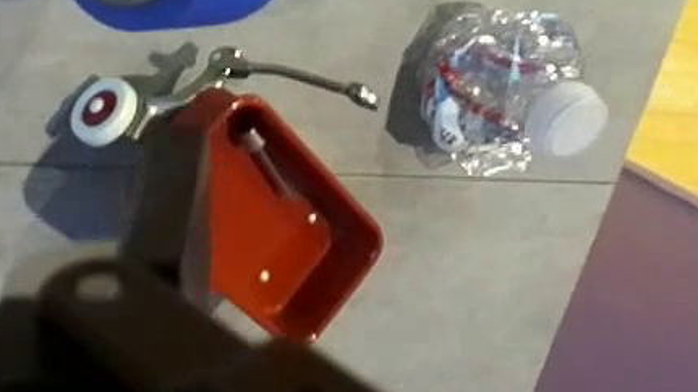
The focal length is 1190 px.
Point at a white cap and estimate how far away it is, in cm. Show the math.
Location: (569, 114)
Endpoints: (533, 151), (595, 89)
Apparent span = √((595 − 533)² + (151 − 89)²) = 88 px
Physical span ≈ 3.1 cm
Distance from the camera = focal length × physical span / apparent span = 1190 × 3.1 / 88 = 41.9 cm
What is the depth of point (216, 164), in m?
0.362
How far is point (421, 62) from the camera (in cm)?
43.6
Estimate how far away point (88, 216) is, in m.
0.367
